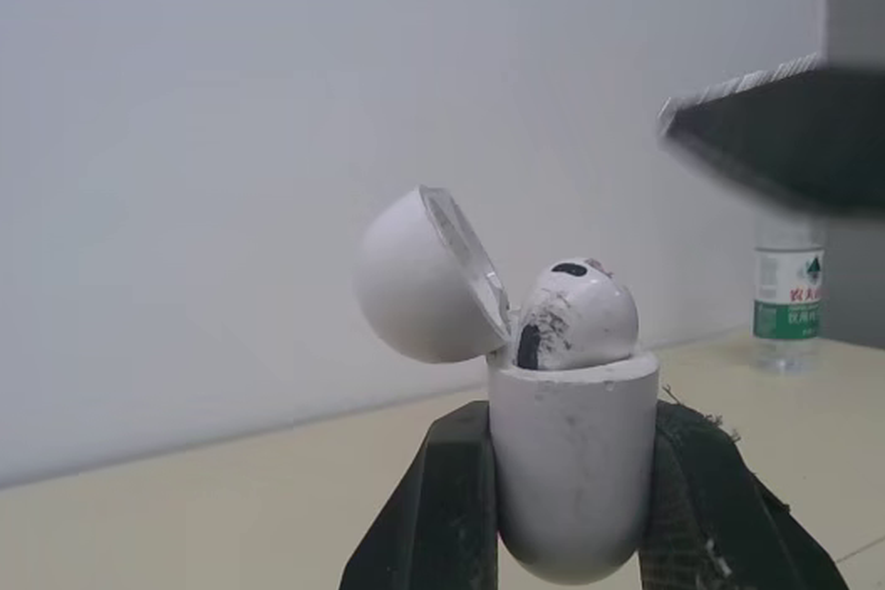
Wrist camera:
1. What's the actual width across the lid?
1.6 centimeters
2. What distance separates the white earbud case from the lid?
2.6 centimeters
